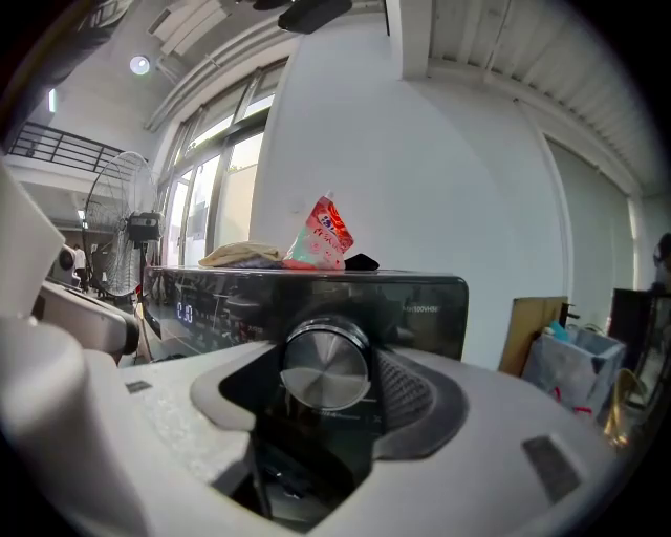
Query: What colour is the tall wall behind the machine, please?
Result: The tall wall is white.
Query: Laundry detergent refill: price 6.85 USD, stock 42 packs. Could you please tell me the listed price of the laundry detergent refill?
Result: 6.85 USD
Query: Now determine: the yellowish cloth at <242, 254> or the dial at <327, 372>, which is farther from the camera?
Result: The yellowish cloth.
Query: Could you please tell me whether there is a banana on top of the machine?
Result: No, there is no banana on top of the machine.
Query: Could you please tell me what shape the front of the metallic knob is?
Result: The front of the knob is round.
